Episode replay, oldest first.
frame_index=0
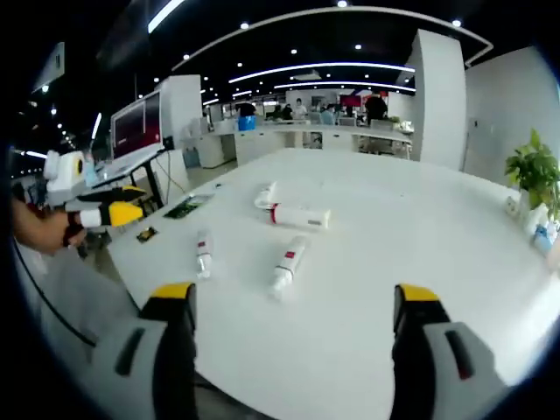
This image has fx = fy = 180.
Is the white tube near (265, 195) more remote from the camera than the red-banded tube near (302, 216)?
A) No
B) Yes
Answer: B) Yes
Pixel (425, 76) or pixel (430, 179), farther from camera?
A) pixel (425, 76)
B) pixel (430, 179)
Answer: A) pixel (425, 76)
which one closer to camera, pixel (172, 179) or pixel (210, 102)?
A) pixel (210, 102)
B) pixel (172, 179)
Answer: B) pixel (172, 179)
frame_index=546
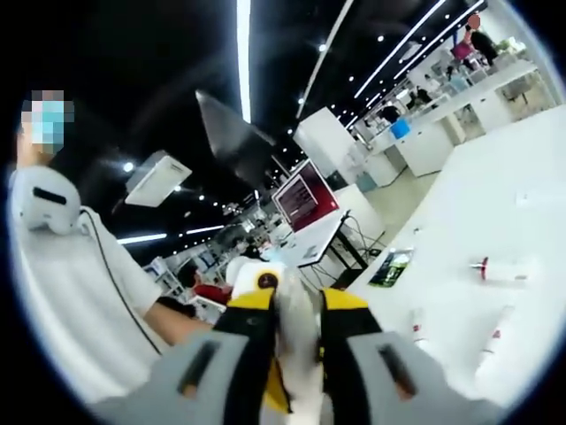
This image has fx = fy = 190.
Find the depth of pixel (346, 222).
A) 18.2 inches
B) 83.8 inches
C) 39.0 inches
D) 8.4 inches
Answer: B) 83.8 inches
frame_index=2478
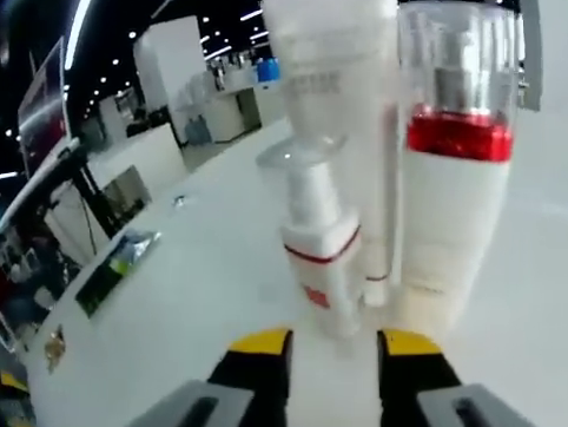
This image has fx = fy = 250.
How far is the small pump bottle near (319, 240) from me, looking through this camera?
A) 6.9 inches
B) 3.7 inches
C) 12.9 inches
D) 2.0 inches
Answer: B) 3.7 inches
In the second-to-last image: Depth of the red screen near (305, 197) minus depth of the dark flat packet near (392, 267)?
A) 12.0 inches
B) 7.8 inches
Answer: A) 12.0 inches
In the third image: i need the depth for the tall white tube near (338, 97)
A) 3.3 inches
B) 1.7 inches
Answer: A) 3.3 inches
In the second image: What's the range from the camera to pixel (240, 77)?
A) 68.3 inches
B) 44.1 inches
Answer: A) 68.3 inches
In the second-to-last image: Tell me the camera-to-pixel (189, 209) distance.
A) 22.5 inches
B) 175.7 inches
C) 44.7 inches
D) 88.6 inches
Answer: B) 175.7 inches
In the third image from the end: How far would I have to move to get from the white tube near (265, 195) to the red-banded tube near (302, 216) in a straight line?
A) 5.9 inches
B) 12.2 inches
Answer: A) 5.9 inches
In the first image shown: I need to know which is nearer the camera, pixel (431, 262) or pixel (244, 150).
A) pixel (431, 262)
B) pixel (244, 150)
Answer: A) pixel (431, 262)
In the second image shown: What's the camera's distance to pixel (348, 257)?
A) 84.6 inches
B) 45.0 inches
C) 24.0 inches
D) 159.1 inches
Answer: A) 84.6 inches
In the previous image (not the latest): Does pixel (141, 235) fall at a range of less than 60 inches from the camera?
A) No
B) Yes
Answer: A) No
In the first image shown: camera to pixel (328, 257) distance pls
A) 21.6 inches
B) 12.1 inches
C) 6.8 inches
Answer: B) 12.1 inches
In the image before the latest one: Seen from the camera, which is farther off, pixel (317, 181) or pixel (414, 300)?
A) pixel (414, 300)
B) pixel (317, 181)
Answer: B) pixel (317, 181)
